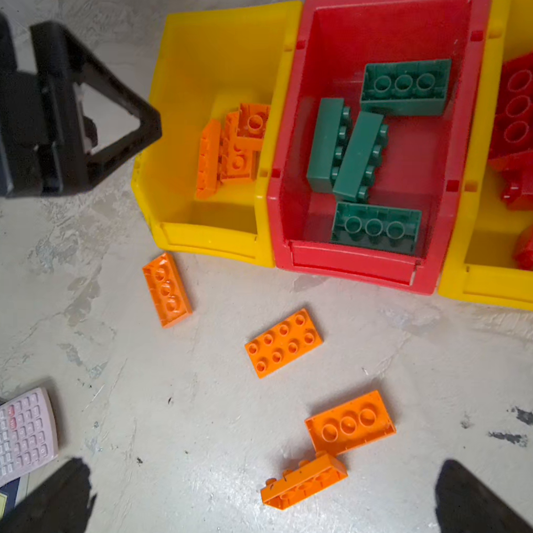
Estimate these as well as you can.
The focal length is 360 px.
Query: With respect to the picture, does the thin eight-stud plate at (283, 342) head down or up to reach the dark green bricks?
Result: Up.
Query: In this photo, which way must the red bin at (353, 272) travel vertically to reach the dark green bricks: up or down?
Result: Up.
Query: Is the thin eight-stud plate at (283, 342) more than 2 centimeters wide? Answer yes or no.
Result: Yes.
